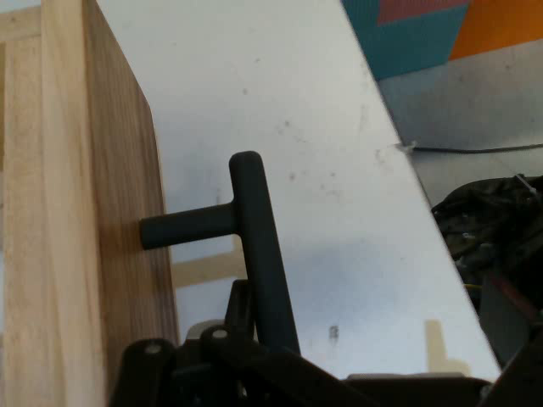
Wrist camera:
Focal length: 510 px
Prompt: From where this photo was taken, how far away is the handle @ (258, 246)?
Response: 0.183 m

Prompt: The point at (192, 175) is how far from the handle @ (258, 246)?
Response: 0.123 m

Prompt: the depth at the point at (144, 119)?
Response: 0.274 m

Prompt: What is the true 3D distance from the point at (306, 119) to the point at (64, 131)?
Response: 0.169 m

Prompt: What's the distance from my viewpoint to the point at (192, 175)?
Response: 0.295 m

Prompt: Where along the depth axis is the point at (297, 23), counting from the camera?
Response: 0.331 m

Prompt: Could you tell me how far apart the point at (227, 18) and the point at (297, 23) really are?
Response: 0.046 m

